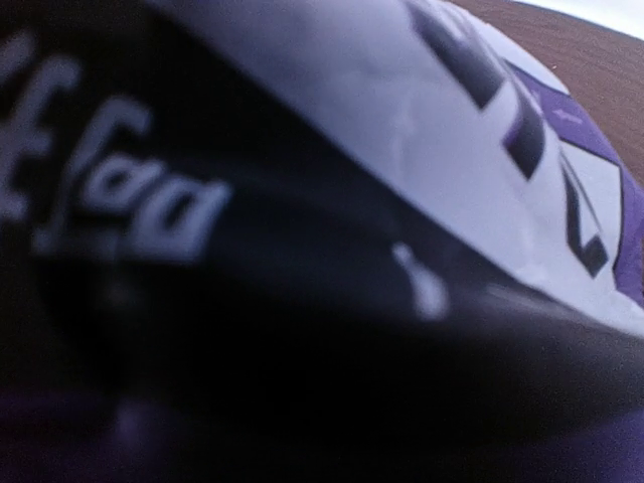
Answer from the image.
Between point x=559, y=26 and point x=486, y=17, the one more in the foreground is point x=559, y=26.
The camera depth at point x=578, y=75 is 0.246 m.
The distance between the lens and point x=565, y=57 is 0.262 m.
